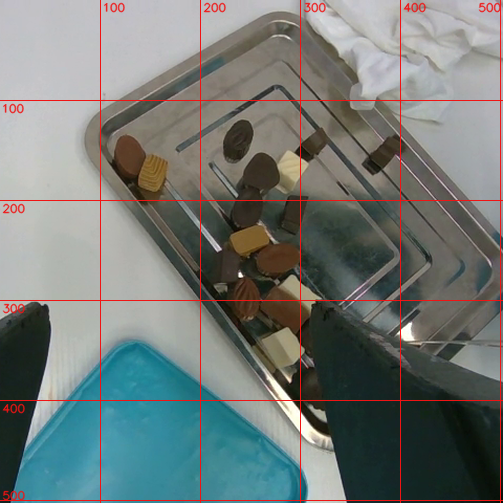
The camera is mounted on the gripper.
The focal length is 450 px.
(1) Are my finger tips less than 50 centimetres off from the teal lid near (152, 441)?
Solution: yes
